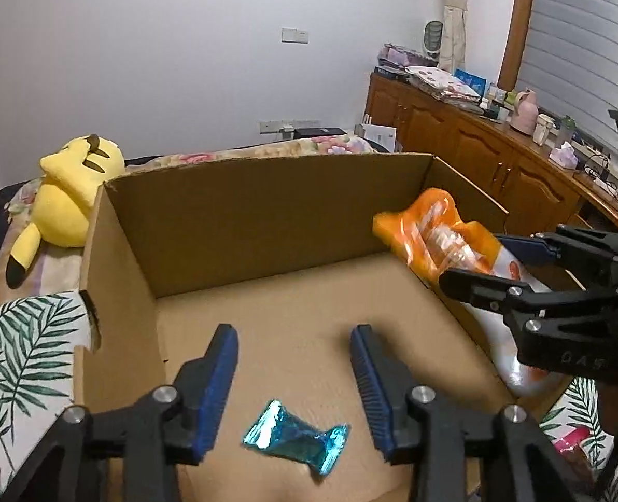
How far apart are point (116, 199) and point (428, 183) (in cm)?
29.4

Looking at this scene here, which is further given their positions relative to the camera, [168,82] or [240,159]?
[168,82]

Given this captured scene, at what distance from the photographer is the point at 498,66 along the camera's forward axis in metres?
1.442

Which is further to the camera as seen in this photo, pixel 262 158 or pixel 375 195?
pixel 375 195

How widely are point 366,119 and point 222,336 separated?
2.291 meters

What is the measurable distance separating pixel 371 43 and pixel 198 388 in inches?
90.50

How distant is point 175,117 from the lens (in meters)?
1.649

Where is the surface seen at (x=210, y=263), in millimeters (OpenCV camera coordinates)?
(-87, 11, 272)

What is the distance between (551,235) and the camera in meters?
0.170

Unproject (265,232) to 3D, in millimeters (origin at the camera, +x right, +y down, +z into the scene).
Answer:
(-38, -16, 278)

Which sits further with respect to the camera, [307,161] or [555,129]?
[555,129]

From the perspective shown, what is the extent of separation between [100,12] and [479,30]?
87.00 inches

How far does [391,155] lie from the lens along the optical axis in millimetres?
285

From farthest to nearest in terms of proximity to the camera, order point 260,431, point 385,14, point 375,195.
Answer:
point 385,14 → point 375,195 → point 260,431

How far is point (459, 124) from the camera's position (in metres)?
1.439

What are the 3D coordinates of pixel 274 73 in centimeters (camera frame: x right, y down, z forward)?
(-20.4, -108.5, 172.4)

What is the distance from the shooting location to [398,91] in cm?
177.7

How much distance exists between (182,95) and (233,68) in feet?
1.093

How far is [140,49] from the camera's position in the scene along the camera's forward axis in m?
1.283

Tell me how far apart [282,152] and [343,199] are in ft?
3.113

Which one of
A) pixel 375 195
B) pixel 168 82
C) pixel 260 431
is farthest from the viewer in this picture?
pixel 168 82

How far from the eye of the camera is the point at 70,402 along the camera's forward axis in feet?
0.577

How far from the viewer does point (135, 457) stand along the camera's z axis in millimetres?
52
